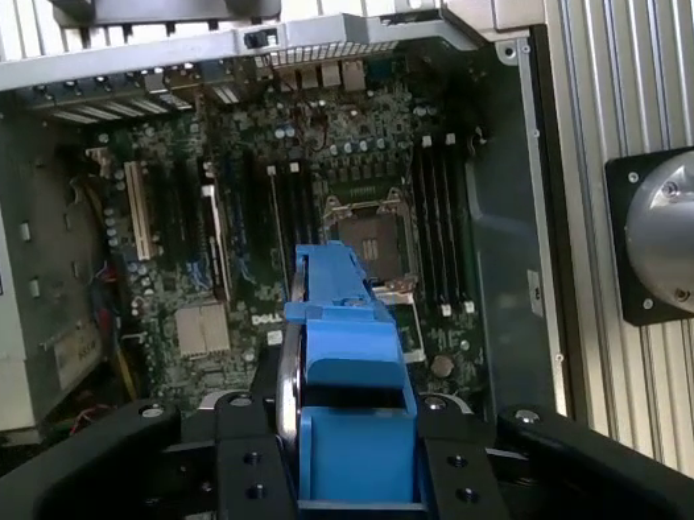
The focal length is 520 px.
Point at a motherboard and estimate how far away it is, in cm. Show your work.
Location: (346, 151)
Opposite edges: (105, 238), (468, 230)
Apparent span = √((468 − 105)² + (238 − 230)²) = 363 px
Physical span ≈ 32.4 cm
Distance from the camera = focal length × physical span ÷ apparent span = 520 × 32.4 ÷ 363 = 46.4 cm
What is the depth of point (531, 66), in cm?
31.8
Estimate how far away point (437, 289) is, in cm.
47.0
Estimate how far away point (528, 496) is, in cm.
10.6
